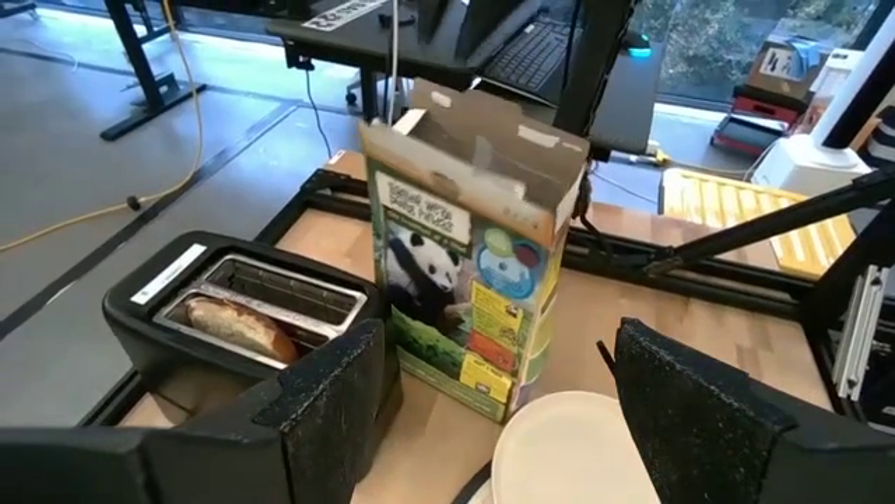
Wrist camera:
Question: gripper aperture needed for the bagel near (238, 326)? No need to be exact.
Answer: 3 centimeters.

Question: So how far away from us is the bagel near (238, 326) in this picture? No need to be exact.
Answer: 33 centimeters.

